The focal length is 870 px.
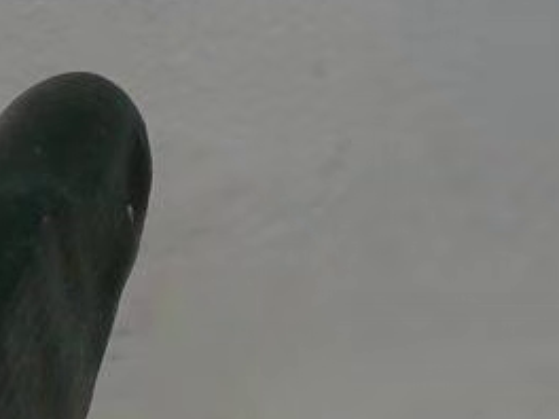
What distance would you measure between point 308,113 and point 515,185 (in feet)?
0.291

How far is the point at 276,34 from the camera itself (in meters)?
0.270

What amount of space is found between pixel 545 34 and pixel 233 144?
4.45 inches

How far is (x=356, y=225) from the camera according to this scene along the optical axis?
1.111ft

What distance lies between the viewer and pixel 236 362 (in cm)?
40.4

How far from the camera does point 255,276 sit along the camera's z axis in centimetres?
36.0

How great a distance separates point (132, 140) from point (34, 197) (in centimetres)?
2.5

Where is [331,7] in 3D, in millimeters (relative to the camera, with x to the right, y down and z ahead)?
(16, -63, 263)

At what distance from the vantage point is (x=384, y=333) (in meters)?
0.391

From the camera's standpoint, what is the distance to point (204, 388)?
1.372 ft

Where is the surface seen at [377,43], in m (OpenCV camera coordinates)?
(0.032, -0.054, 0.273)

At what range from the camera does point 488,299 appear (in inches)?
14.82

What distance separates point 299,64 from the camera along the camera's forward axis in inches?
11.00

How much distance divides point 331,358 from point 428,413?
0.073m

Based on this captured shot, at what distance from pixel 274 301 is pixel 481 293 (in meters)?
0.089

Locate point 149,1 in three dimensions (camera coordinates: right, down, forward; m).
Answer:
(-0.039, -0.063, 0.260)

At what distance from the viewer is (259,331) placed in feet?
1.271

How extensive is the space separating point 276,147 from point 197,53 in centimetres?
4.9
